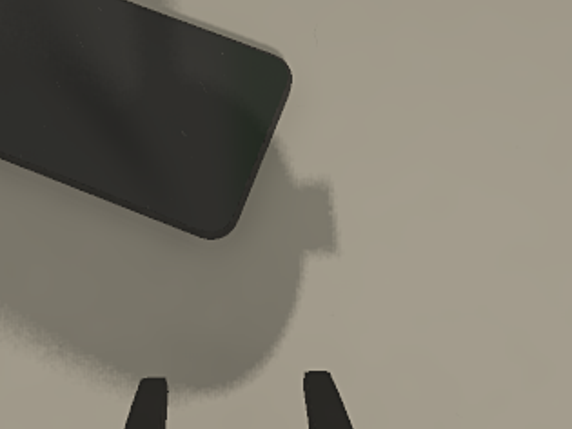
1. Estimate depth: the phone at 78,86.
0.186m
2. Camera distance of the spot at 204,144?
0.186m
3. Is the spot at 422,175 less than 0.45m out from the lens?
yes
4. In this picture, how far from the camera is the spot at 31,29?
0.189m
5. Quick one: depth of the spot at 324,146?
0.199m
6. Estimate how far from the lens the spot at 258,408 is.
0.175m
